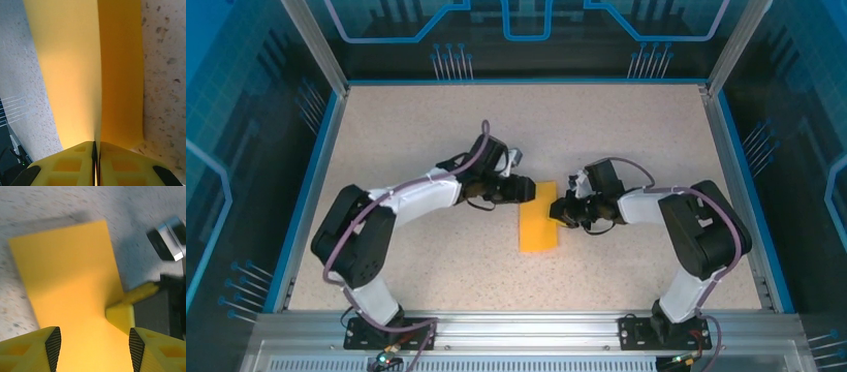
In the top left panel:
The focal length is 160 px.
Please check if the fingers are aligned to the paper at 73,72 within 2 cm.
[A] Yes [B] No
[B]
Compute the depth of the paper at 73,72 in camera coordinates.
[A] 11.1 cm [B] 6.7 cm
[A]
